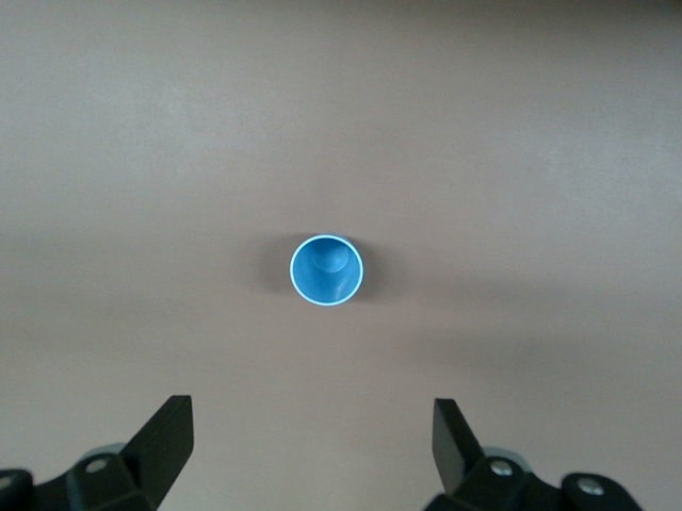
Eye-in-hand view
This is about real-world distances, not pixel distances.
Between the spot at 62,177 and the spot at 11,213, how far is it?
around 9.0 cm
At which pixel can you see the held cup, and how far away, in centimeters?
not visible
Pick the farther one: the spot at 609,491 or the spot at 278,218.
the spot at 278,218
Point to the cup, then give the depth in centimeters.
325,270, 55.0 cm
